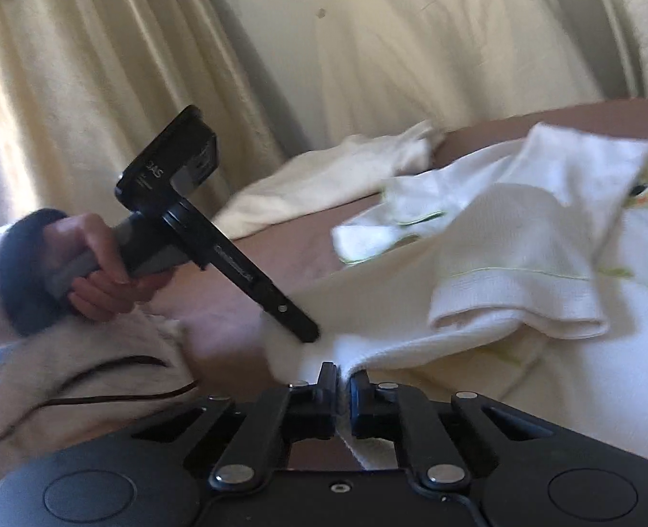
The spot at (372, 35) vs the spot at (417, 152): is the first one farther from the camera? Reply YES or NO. YES
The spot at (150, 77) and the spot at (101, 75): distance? 199 millimetres
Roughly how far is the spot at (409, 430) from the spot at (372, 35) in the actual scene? 1036 millimetres
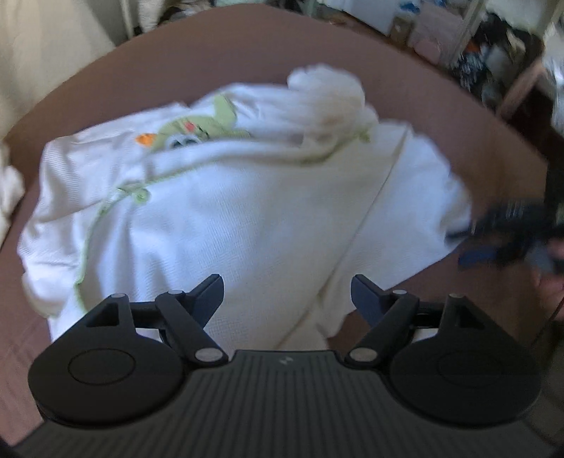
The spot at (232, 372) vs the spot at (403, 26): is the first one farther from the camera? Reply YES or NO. NO
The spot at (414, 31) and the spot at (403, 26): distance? 140 millimetres
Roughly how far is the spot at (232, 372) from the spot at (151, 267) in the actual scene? 179 millimetres
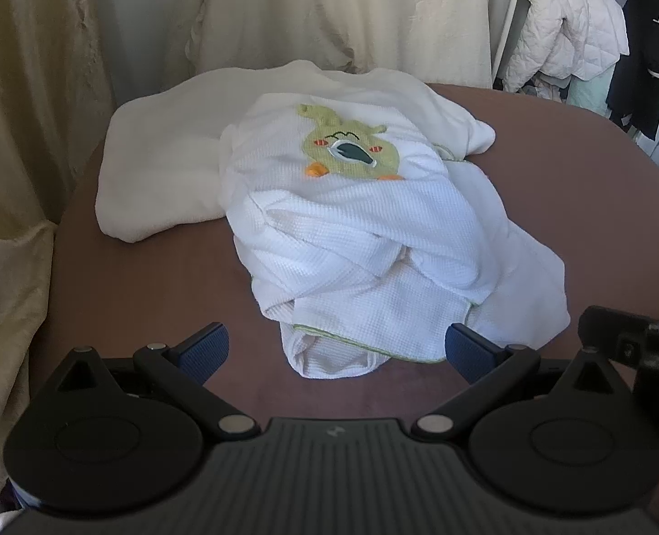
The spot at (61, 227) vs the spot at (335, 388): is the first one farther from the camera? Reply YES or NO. YES
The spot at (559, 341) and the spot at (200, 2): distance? 970 millimetres
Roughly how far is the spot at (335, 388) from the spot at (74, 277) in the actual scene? 331 millimetres
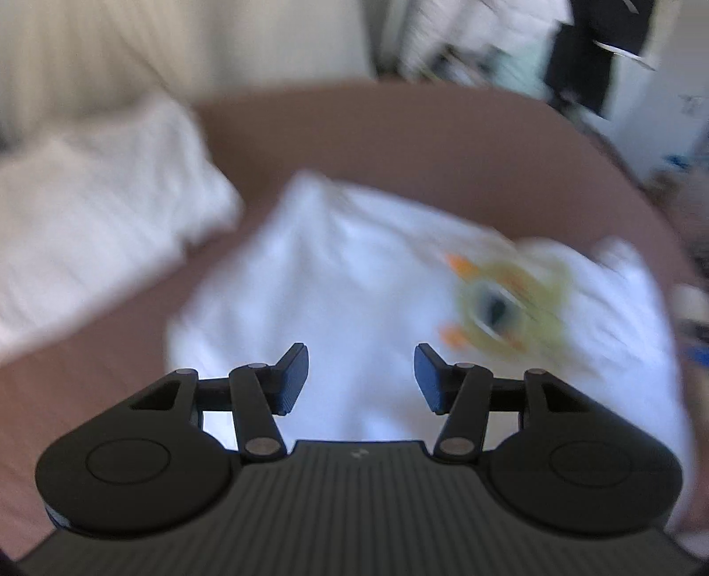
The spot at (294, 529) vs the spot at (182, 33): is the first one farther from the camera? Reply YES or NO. NO
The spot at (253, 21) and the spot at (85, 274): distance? 591 millimetres
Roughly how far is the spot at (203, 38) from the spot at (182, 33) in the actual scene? 44 millimetres
